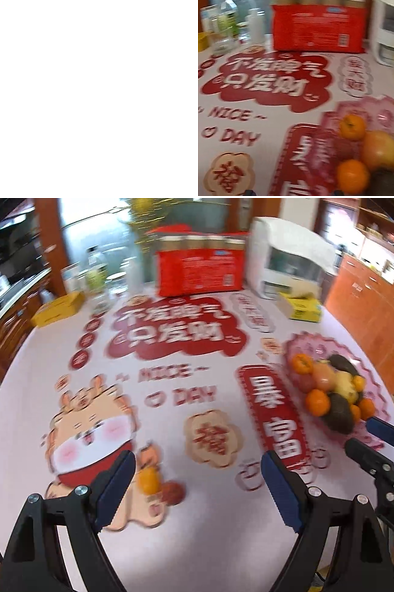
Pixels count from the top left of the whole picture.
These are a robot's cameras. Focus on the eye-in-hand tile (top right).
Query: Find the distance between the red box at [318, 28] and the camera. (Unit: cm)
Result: Its depth is about 57 cm.
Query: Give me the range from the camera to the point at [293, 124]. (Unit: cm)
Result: Maybe 37 cm.
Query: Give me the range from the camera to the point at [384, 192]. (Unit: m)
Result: It's roughly 0.20 m from the lens.
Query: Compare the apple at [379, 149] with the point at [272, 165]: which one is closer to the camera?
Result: Looks like the apple at [379, 149].
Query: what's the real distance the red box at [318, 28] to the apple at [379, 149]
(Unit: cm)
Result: Around 44 cm.
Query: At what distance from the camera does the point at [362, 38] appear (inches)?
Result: Looks like 24 in.
